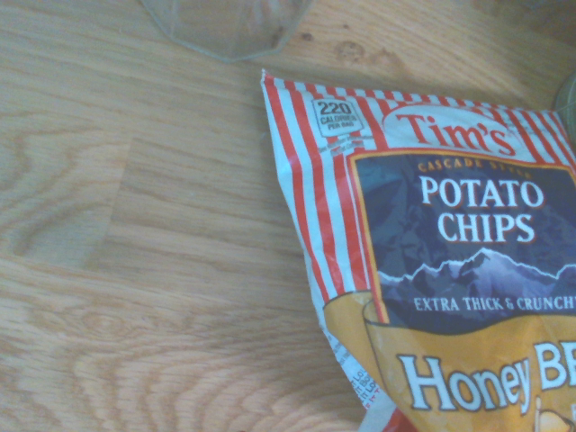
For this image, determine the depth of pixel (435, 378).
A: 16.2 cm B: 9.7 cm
A: 16.2 cm
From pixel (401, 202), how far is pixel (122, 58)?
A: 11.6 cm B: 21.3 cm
A: 11.6 cm
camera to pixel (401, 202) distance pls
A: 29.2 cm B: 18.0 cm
B: 18.0 cm
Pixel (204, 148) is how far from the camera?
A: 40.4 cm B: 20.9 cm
B: 20.9 cm
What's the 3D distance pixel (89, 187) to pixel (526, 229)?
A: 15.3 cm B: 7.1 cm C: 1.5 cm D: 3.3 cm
A: 15.3 cm
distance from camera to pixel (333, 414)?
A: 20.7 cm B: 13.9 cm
A: 20.7 cm
